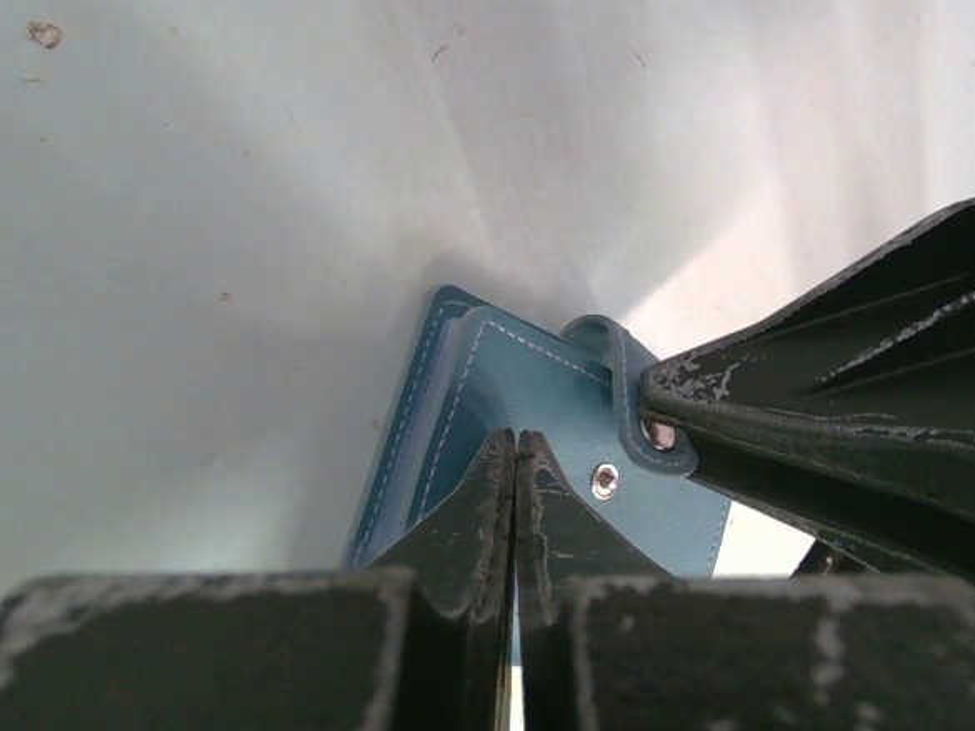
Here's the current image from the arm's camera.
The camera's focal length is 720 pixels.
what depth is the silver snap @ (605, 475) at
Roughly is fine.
17 cm.
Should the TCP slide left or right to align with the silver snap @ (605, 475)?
Right.
